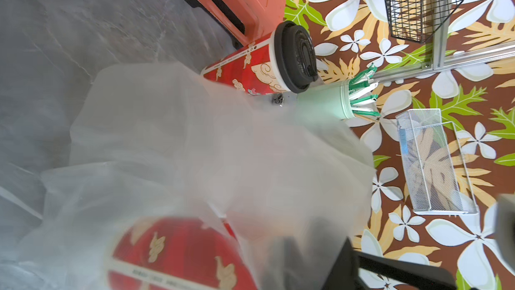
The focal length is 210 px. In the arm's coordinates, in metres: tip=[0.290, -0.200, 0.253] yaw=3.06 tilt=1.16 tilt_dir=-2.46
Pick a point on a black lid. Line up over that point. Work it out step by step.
Black lid: at (294, 50)
Going straight down, the gripper lands at: (82, 213)
Offset right in the picture ~ 0.113 m
Offset up in the picture ~ 0.172 m
Picture right, in the arm's axes = (cos(yaw), sin(yaw)) = (cos(3.06), sin(3.06)) = (-0.997, 0.082)
Picture up, in the arm's axes = (-sin(yaw), cos(yaw)) = (-0.082, -0.997)
Move = offset right * picture right + offset up * picture up = 0.113 * (-0.997, 0.082) + 0.172 * (-0.082, -0.997) = (-0.127, -0.162) m
New position = tip + move = (0.290, -0.200) + (-0.127, -0.162) = (0.163, -0.362) m
Distance to move = sqrt((-0.127)**2 + (-0.162)**2) = 0.206 m
Lined up to begin with (within 0.02 m)? 0.206 >= 0.02, so no
